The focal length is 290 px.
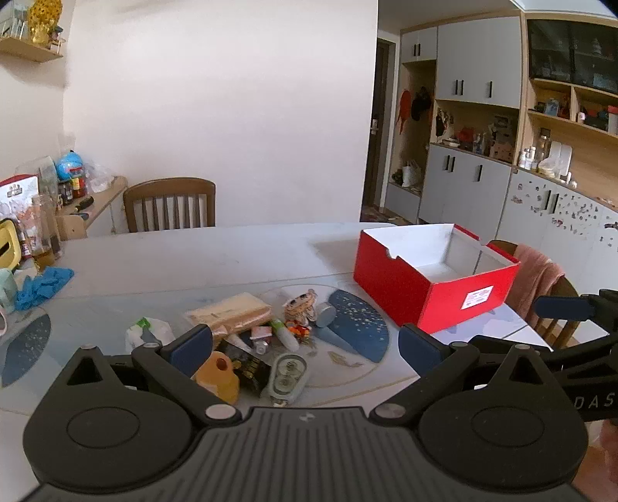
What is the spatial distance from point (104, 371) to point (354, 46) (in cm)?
164.1

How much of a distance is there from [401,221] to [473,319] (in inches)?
102.55

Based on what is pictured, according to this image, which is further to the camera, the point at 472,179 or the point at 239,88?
the point at 472,179

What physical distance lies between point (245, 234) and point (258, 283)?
0.769 ft

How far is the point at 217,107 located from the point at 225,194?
433 mm

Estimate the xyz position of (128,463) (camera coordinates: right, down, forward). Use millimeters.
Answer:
(-34, 39, 37)

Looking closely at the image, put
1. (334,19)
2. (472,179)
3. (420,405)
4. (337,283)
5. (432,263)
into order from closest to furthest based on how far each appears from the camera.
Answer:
(420,405)
(337,283)
(432,263)
(334,19)
(472,179)

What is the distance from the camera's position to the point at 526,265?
2.286 ft

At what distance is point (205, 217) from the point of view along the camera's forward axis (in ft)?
4.32

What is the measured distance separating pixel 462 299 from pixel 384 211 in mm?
3010

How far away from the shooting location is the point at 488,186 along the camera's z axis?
1920 millimetres

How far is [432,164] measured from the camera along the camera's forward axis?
98.24 inches

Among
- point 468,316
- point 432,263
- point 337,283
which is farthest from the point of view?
point 432,263

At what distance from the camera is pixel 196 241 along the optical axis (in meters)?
0.69

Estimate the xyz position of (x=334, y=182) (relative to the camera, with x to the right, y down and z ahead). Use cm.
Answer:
(15.2, -40.6, 153.8)

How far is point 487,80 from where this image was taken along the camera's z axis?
1642mm

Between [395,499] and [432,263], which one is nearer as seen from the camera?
[395,499]

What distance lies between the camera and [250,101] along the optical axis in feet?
3.95

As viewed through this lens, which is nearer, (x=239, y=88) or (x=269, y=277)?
(x=269, y=277)

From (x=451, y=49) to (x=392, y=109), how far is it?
104.5 centimetres

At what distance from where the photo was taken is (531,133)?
5.069 ft

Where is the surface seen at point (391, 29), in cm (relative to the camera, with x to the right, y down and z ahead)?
(92.2, -248.2, 232.7)

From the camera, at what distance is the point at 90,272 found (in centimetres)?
51.6
